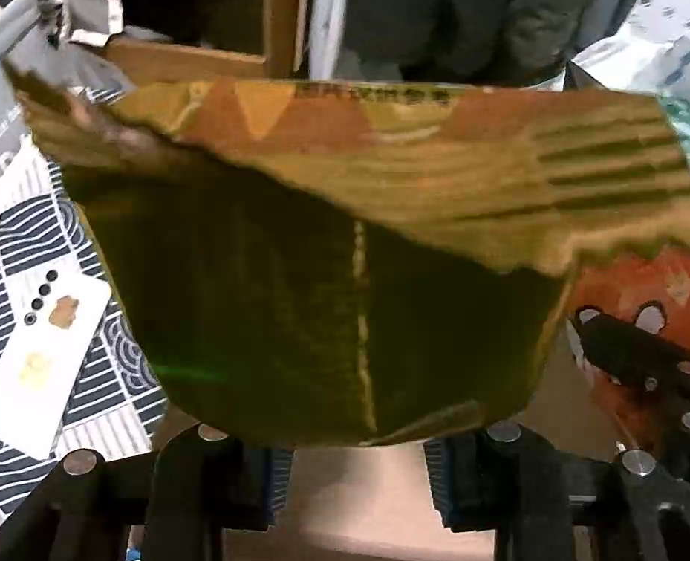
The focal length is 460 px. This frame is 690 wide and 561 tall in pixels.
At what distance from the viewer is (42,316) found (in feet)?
1.023

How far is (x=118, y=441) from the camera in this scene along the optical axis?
28.8cm

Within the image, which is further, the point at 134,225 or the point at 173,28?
the point at 173,28

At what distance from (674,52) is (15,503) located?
91.4cm

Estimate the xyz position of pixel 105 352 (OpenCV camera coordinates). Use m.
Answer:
(-0.185, 0.060, 0.317)

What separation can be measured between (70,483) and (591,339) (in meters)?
0.146

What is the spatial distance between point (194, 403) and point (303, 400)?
0.019 m

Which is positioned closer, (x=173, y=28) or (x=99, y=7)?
(x=99, y=7)

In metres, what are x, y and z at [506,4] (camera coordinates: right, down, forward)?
(0.201, -0.334, 0.460)

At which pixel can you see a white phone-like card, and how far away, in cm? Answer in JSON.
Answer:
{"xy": [50, 365], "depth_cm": 29.5}

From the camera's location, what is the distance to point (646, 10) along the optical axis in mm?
538

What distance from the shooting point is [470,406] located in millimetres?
66

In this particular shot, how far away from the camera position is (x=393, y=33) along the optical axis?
0.496 m

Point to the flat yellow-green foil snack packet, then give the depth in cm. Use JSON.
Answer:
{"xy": [329, 290], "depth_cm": 5.4}

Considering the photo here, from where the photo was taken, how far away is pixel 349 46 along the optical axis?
1.746 ft

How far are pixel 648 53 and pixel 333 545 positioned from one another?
0.740m

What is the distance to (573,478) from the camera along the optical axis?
70 millimetres

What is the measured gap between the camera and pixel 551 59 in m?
0.475

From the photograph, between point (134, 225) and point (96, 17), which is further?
point (96, 17)
